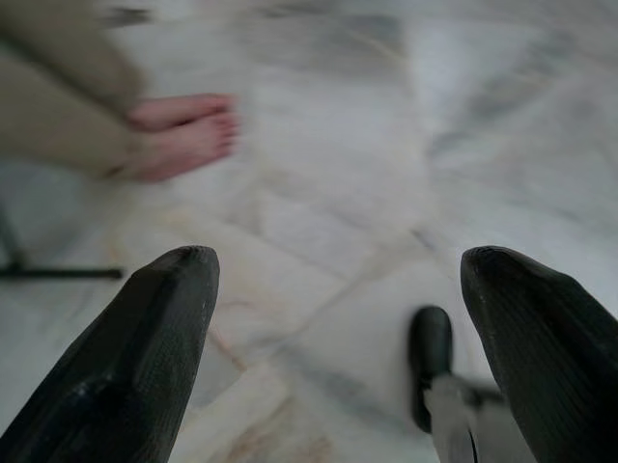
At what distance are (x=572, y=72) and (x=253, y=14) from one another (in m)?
0.70

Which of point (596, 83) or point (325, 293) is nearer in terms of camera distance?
point (325, 293)

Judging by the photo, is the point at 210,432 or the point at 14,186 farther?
the point at 14,186

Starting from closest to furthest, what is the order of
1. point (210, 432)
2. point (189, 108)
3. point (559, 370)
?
point (559, 370)
point (210, 432)
point (189, 108)

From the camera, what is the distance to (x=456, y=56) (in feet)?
2.74

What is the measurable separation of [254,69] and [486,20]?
0.52 meters

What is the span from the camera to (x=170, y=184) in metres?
0.84

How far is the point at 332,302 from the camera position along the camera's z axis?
694 mm

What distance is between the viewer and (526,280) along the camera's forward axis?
7.5 centimetres

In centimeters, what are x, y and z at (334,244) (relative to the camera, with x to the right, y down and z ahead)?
(4.0, 2.1, 72.8)

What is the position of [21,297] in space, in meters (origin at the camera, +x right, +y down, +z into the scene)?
(-0.608, 0.134, 0.820)

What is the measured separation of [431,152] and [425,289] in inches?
11.17

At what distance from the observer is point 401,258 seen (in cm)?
69.8

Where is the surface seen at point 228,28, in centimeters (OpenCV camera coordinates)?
(-19.6, -47.4, 90.6)

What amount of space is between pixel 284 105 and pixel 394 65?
25.2 centimetres

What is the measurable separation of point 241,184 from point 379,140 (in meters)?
0.29

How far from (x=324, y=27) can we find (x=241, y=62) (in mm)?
202

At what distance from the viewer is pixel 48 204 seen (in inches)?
33.77

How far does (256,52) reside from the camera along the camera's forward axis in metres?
0.88

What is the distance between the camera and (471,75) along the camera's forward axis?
825 mm

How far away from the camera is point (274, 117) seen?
0.84 meters

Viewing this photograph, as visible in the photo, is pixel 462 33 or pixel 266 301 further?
pixel 462 33

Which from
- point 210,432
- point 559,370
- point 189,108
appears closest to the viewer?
point 559,370
